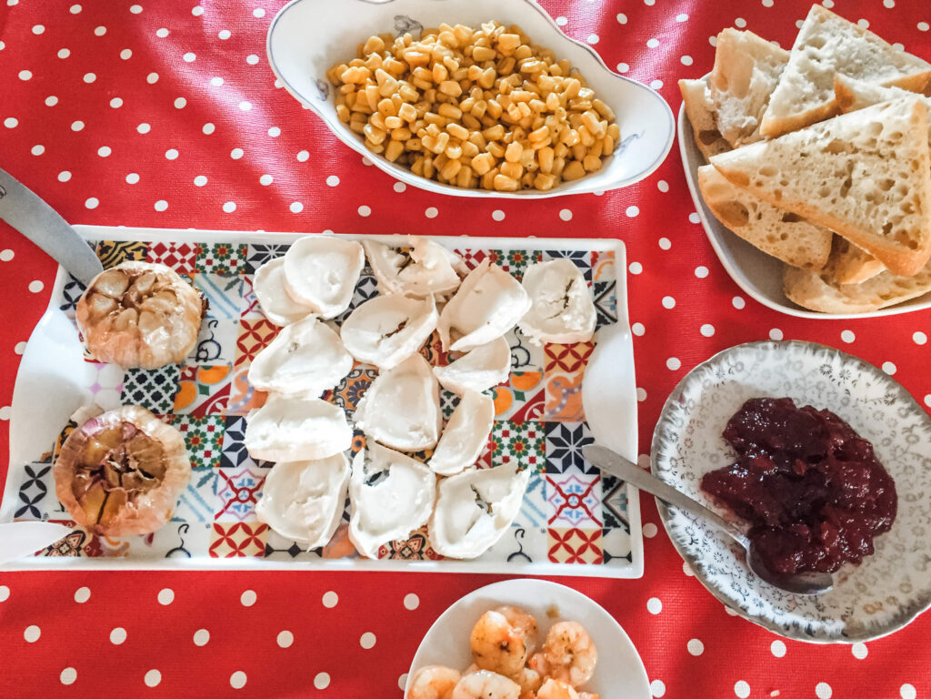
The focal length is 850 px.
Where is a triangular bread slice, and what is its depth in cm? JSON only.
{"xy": [765, 223], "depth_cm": 46.3}
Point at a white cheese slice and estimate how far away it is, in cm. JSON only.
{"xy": [387, 498], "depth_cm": 42.7}
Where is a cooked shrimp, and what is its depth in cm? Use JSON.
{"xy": [569, 653], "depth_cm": 39.2}
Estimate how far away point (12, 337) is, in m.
0.47
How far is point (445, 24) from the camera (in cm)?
51.7
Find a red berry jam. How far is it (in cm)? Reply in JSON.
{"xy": [804, 486], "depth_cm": 42.2}
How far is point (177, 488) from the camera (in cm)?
42.7
